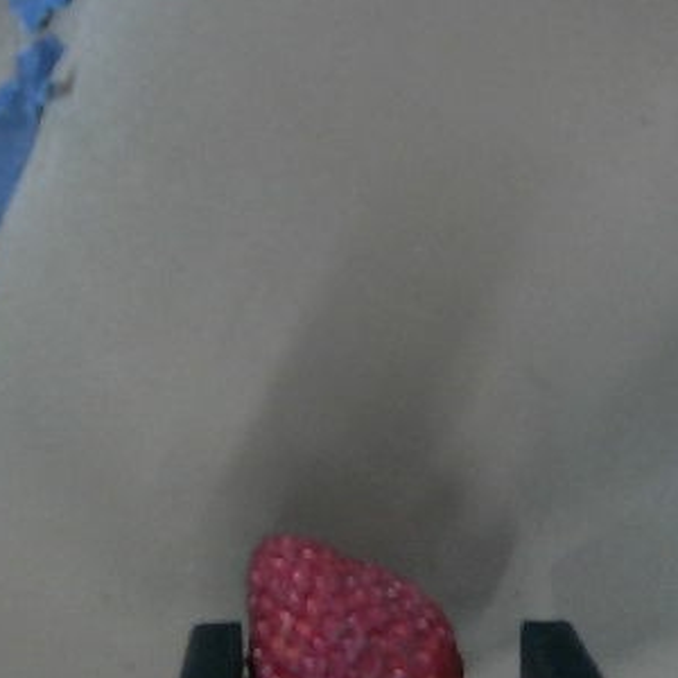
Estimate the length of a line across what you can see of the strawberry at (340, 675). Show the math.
Actual span ~ 2.8 cm
Endpoints: (249, 675), (462, 675)
Span in pixels = 462 - 249 = 213 px
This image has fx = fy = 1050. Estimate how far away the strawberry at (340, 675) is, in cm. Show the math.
Distance = focal length * actual span / span in pixels = 1050 * 2.8 / 213 = 13.8 cm
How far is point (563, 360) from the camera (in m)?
0.139
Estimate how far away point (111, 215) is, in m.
0.132
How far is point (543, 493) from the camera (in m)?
0.149
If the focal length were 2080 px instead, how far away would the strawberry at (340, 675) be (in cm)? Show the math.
Distance = focal length * actual span / span in pixels = 2080 * 2.8 / 213 = 27.3 cm
